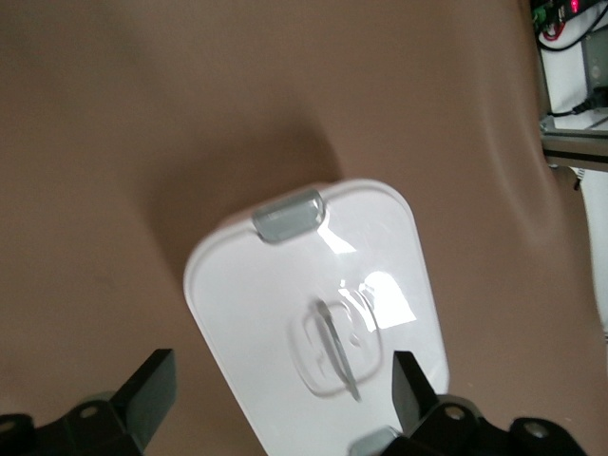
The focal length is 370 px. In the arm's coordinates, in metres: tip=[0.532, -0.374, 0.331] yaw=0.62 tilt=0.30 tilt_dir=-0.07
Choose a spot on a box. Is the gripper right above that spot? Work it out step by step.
Box: pixel (248, 286)
Going straight down, the gripper lands at: (248, 247)
Error right in the image ≈ -0.002 m
Error up in the image ≈ -0.039 m
Image right, in the arm's axes = (cos(yaw), sin(yaw)) = (cos(0.62), sin(0.62)) = (0.814, 0.581)
Image up, in the arm's axes = (-sin(yaw), cos(yaw)) = (-0.581, 0.814)
Move = error right × image right + error up × image up = -0.002 × (0.814, 0.581) + (-0.039) × (-0.581, 0.814) = (0.021, -0.033) m
Target = tip + move = (0.532, -0.374) + (0.021, -0.033) = (0.553, -0.407) m
Length of the move = √(0.021² + (-0.033)²) = 0.039 m
Lined up (within 0.02 m)? 0.039 ≥ 0.02, so no
